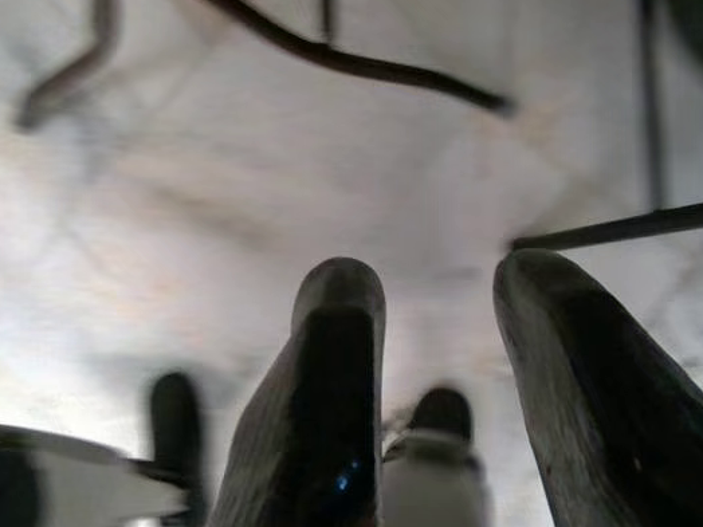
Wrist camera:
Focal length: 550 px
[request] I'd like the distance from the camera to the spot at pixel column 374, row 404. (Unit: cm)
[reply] around 6.8 centimetres
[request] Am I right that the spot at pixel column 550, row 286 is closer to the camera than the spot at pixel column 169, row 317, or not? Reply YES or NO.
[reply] YES
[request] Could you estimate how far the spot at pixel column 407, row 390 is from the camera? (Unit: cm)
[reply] around 62.0 centimetres
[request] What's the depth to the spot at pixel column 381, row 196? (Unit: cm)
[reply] around 65.1 centimetres
